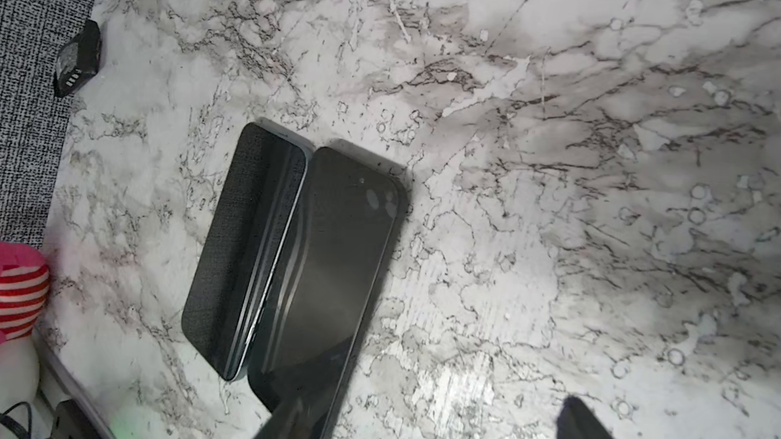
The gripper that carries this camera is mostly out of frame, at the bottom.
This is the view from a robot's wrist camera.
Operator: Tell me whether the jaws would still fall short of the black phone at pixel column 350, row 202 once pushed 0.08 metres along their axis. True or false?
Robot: true
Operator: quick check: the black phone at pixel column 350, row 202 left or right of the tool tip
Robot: From the hand's current position, the black phone at pixel column 350, row 202 is to the left.
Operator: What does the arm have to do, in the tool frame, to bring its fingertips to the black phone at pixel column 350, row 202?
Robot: In the end effector's own frame, reaching the black phone at pixel column 350, row 202 takes a move of 0.039 metres to the left, 0.023 metres down and 0.137 metres forward.
